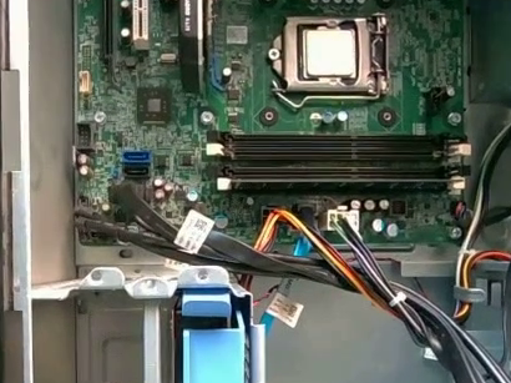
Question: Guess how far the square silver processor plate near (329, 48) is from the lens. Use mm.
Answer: 302 mm

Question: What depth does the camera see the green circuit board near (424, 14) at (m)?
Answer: 0.308 m

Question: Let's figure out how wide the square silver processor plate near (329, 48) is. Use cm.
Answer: 3.3 cm

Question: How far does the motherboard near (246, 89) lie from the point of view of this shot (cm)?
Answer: 30.7 cm

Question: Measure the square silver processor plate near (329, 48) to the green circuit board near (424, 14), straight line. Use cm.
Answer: 6.7 cm

